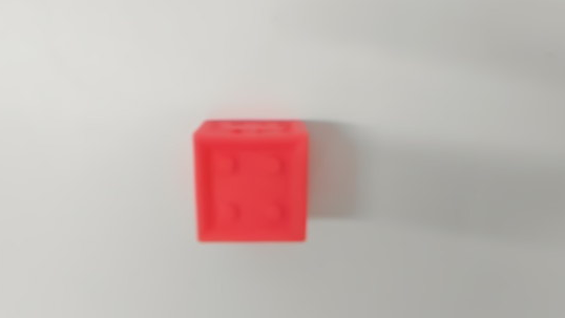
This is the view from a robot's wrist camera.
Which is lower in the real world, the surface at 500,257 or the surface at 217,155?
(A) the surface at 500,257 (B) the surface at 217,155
A
